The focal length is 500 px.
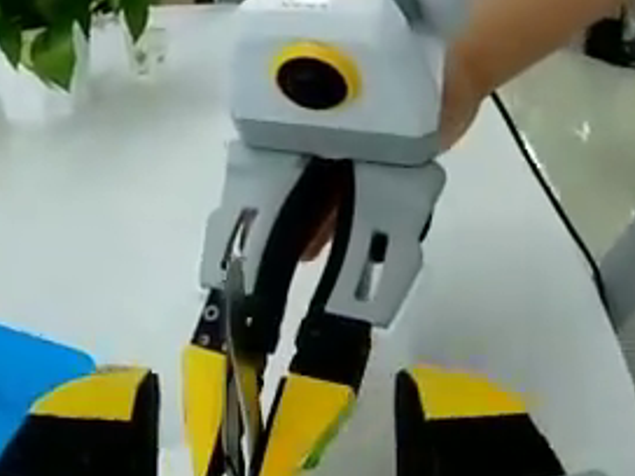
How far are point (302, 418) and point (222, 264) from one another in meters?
0.063

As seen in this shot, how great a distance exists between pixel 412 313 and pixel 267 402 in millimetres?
109

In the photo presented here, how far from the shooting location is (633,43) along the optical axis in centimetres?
415.7

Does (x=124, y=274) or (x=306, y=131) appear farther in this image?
(x=124, y=274)

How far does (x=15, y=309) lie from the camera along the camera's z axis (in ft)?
0.921

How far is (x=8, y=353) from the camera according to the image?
0.657 ft

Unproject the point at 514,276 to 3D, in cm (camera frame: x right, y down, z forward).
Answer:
(14.0, 3.1, 33.3)

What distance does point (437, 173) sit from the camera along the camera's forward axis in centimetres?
17.6

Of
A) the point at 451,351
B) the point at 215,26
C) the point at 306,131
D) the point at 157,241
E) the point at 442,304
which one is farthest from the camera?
the point at 215,26

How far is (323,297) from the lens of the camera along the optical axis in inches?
6.52

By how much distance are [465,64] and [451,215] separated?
194 mm

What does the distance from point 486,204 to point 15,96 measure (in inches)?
22.96

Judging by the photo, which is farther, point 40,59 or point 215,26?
point 215,26

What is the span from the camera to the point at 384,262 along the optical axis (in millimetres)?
168

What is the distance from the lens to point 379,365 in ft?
0.877

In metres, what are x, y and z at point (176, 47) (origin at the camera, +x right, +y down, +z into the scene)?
(-0.297, -0.396, 0.952)

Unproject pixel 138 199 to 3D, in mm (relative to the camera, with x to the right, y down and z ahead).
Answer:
(-156, -31, 413)

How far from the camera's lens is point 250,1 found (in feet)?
0.458

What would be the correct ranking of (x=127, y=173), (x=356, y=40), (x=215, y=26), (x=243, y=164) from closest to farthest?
(x=356, y=40)
(x=243, y=164)
(x=127, y=173)
(x=215, y=26)

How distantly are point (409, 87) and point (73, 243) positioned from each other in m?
0.301

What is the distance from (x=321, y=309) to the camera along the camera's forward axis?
16.2 centimetres

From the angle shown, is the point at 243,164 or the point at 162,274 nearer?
the point at 243,164

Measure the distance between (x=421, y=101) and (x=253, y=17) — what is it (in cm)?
6.0
